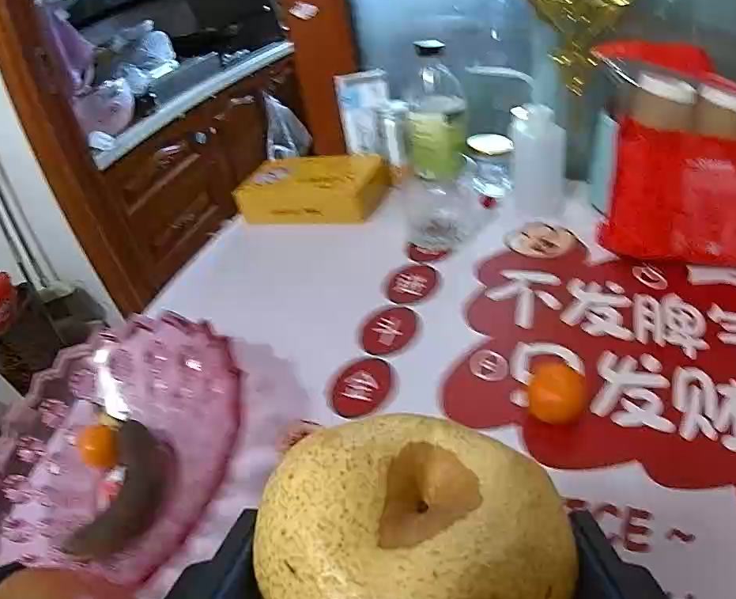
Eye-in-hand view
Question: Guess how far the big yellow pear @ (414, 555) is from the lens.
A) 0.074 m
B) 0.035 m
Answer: A)

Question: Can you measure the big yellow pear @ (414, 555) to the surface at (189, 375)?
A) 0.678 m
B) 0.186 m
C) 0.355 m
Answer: C)

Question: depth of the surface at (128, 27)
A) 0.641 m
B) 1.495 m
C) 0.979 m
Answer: B)

